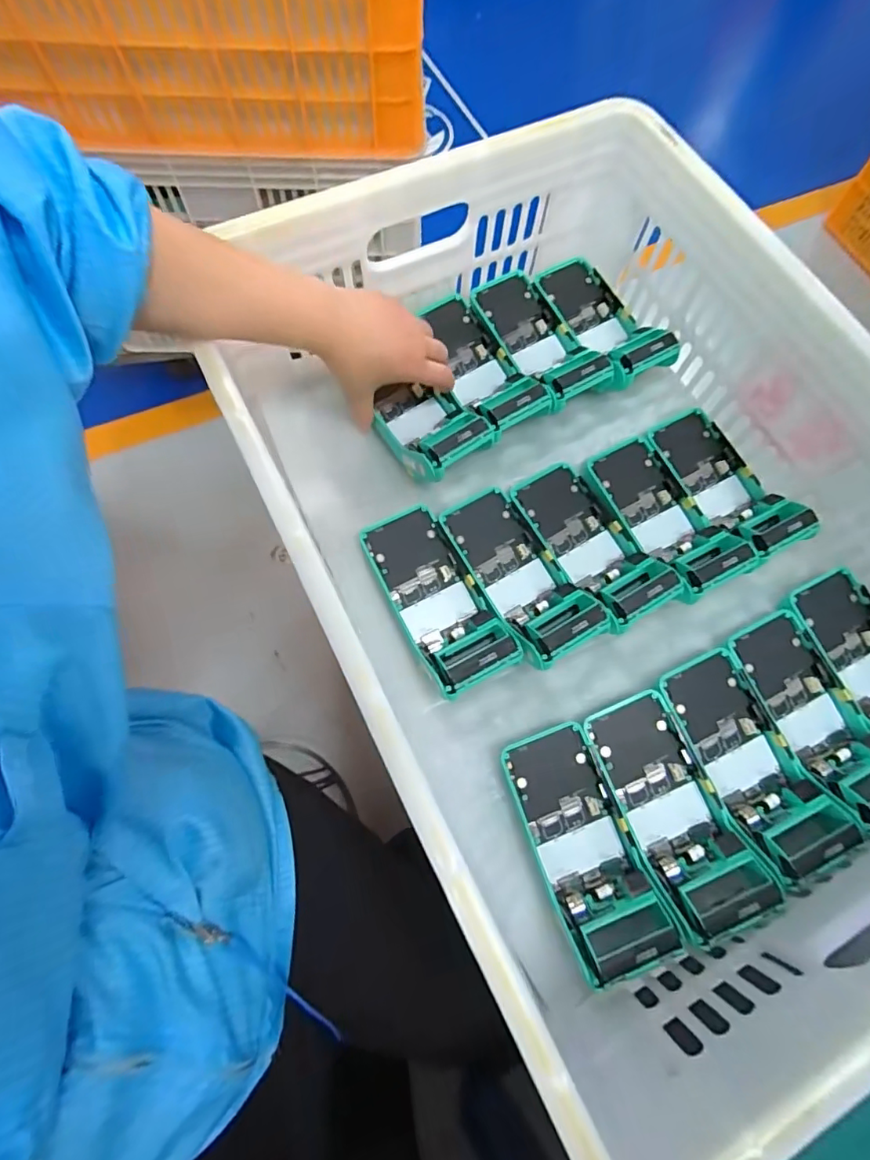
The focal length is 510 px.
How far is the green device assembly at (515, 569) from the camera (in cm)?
45.5
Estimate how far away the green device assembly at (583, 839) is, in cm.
38.8
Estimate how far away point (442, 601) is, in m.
0.425
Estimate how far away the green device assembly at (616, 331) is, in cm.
55.7
